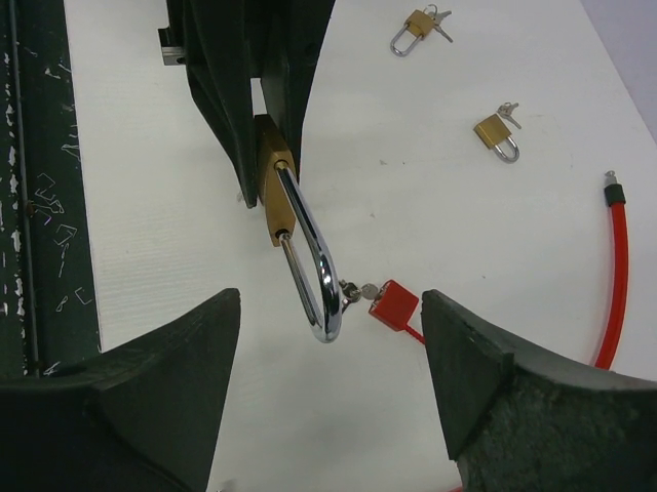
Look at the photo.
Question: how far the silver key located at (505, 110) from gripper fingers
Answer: Approximately 439 millimetres

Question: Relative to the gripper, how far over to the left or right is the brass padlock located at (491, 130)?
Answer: Right 180 millimetres

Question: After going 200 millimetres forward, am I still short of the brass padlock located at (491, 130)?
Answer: Yes

